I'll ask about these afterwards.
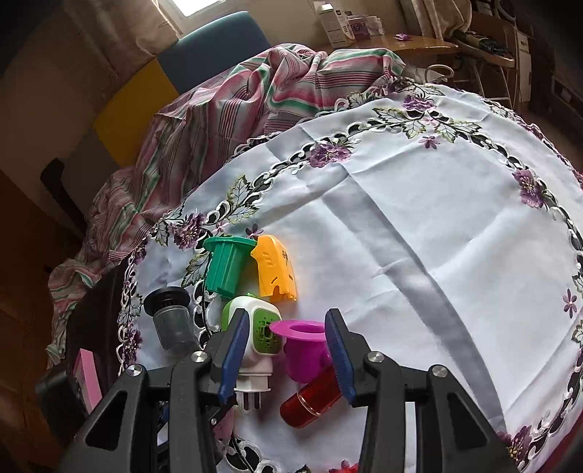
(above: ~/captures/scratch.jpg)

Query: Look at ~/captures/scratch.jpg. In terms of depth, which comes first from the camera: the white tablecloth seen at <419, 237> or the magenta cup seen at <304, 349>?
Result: The magenta cup
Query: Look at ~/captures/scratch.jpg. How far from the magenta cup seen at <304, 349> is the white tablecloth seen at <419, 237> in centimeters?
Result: 14 centimetres
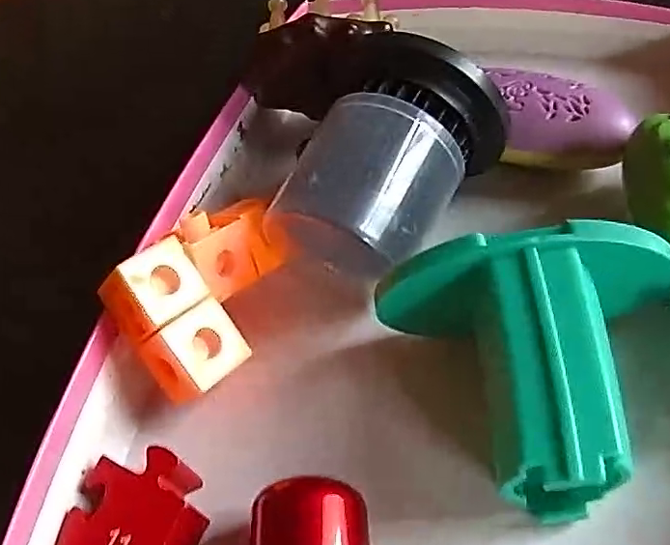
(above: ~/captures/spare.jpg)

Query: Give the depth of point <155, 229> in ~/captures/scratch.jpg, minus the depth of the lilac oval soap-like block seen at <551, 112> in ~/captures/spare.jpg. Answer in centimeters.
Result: 20 centimetres
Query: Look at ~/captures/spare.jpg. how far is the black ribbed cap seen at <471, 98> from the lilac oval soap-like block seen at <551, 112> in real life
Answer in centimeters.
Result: 3 centimetres
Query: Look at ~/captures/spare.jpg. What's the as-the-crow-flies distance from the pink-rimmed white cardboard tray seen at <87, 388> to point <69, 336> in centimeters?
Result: 7 centimetres
